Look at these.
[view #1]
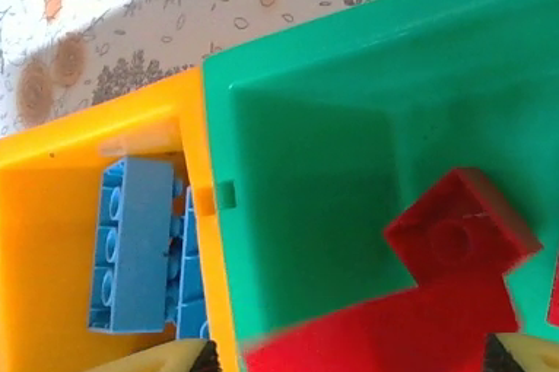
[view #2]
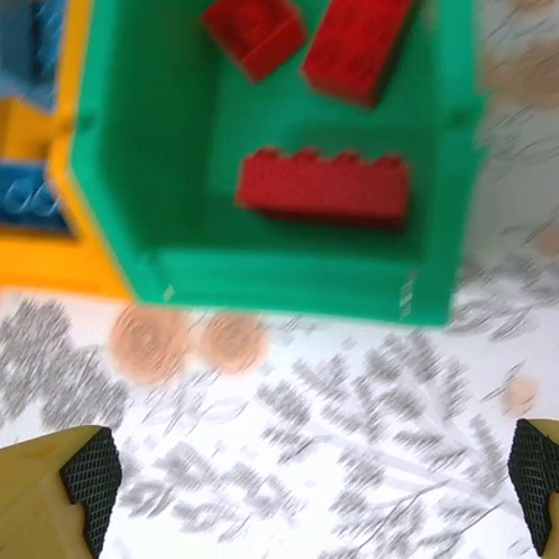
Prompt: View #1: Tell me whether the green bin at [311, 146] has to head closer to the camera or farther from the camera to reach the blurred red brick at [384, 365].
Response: closer

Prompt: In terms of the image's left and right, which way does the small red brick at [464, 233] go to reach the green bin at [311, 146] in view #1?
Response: left

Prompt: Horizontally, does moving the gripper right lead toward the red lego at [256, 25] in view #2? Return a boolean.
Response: False

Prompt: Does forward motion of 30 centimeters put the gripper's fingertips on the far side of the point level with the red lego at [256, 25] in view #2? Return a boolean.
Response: True

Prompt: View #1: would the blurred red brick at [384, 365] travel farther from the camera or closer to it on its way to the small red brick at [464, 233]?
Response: farther

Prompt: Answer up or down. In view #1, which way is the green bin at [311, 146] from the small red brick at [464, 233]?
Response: up

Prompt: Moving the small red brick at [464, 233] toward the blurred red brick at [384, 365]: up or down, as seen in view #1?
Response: down

